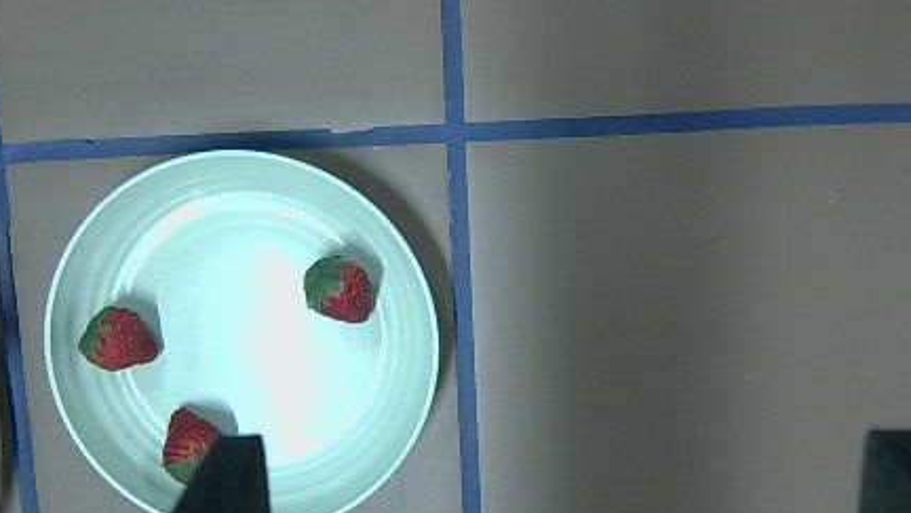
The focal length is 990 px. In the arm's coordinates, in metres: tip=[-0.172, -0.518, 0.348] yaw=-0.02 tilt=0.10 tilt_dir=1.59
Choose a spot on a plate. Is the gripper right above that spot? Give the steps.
Plate: pixel (256, 345)
Spot straight below the gripper: (533, 221)
Offset right in the picture ≈ -0.145 m
Offset up in the picture ≈ -0.063 m
Picture right, in the arm's axes = (cos(yaw), sin(yaw)) = (cos(-0.02), sin(-0.02)) = (1.000, -0.020)
Picture up, in the arm's axes = (-sin(yaw), cos(yaw)) = (0.020, 1.000)
Move = offset right × picture right + offset up × picture up = -0.145 × (1.000, -0.020) + (-0.063) × (0.020, 1.000) = (-0.146, -0.060) m
Target = tip + move = (-0.172, -0.518) + (-0.146, -0.060) = (-0.318, -0.578) m
Distance to move = √((-0.146)² + (-0.060)²) = 0.158 m
Lined up (within 0.02 m)? 0.158 ≥ 0.02, so no
